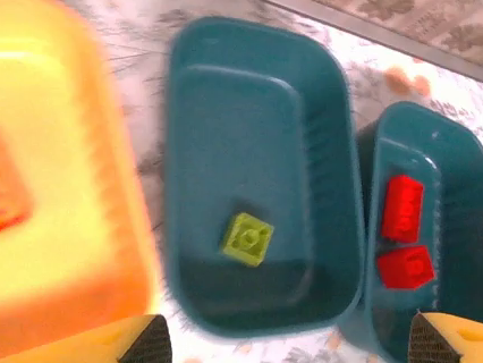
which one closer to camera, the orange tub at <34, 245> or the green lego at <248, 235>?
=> orange tub
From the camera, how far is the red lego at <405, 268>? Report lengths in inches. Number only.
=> 16.3
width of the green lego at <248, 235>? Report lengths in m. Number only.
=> 0.036
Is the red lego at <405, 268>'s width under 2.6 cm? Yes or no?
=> no
